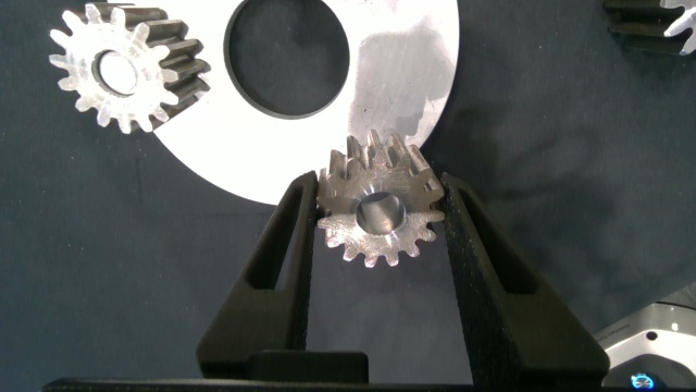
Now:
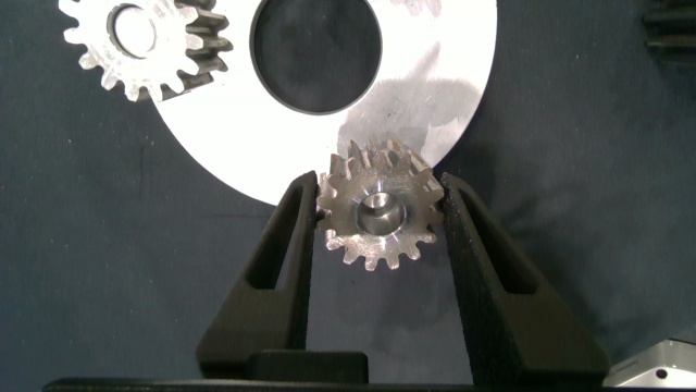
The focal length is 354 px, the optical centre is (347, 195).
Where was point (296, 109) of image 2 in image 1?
[279, 115]
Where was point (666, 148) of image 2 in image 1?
[636, 129]
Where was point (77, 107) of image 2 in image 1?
[75, 126]
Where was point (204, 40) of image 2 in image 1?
[180, 72]
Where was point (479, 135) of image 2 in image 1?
[450, 128]
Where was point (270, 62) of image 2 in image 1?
[248, 76]
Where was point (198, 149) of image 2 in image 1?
[187, 158]
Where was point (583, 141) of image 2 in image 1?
[553, 127]
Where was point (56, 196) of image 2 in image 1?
[66, 207]
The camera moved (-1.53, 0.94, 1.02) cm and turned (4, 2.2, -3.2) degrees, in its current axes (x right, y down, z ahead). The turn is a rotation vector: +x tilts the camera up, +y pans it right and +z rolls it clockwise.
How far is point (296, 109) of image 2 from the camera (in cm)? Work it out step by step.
Same point in image 1: (279, 115)
Lens distortion: small
Corrected for the turn = (279, 115) rotated by (-4, -2.2, 3.2) degrees = (270, 136)
Parallax in y = 136 − 109 = 27 px
Pixels from centre = 136 − 195 = -59 px
Depth = (focal length × move down − pixels from centre × move ahead) ÷ parallax = (354 × 0.94 − (-59) × 1.02) ÷ 27 = (332.76 − (-60.18)) ÷ 27 = 392.94 ÷ 27 = 14.6 cm
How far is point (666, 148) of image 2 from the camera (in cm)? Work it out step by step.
Same point in image 1: (636, 129)
Lens distortion: small
Corrected for the turn = (636, 129) rotated by (-4, -2.2, 3.2) degrees = (614, 171)
Parallax in x = 614 − 666 = -52 px
Pixels from centre = 614 − 347 = 267 px
Depth = (focal length × move right − pixels from centre × move ahead) ÷ parallax = (354 × (-1.53) − 267 × 1.02) ÷ (-52) = (-541.62 − 272.34) ÷ (-52) = -813.96 ÷ (-52) = 15.7 cm
